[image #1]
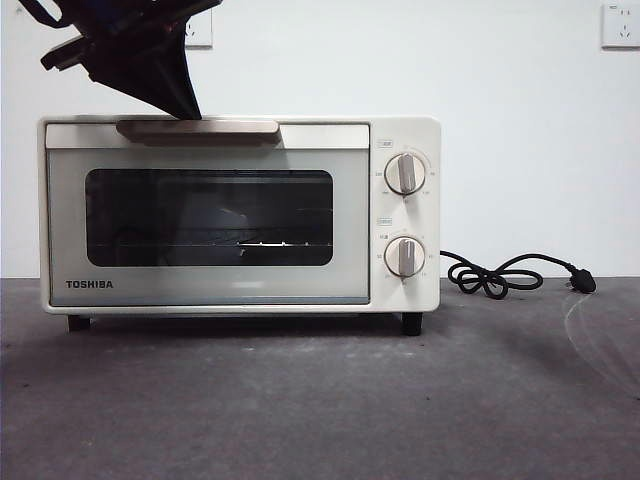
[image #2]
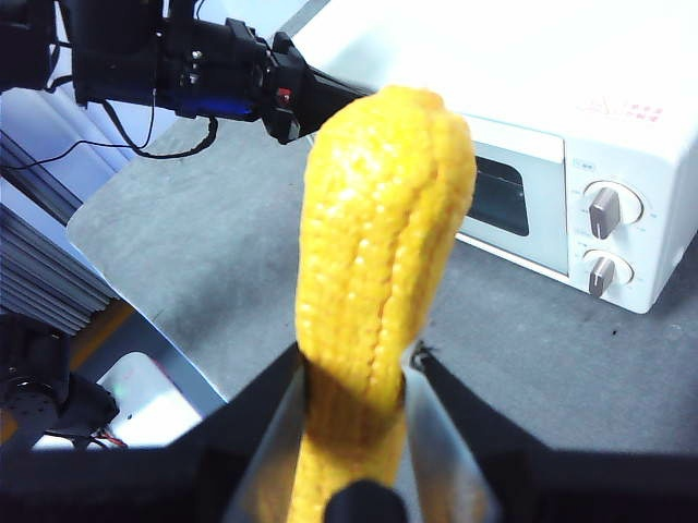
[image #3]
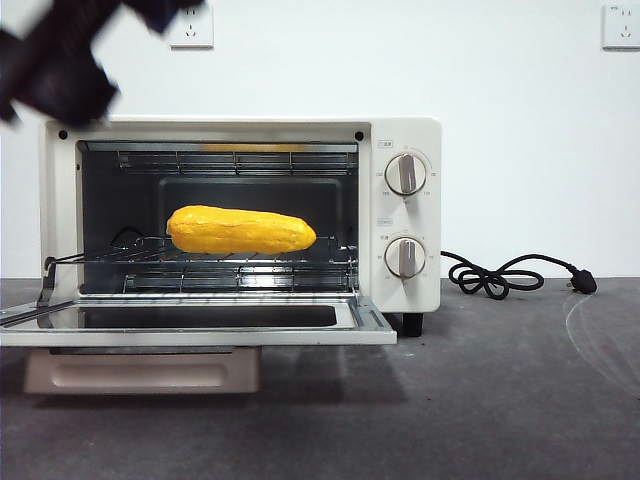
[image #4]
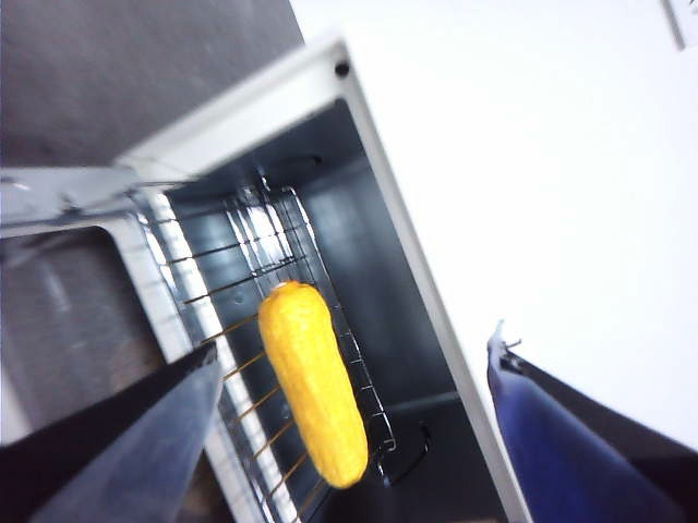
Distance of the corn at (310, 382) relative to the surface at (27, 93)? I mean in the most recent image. 24.4 cm
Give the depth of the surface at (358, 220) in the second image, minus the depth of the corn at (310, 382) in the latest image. -19.0 cm
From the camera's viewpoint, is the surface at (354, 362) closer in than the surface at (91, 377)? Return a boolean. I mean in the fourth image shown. false
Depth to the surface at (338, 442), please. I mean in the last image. 29.7 cm
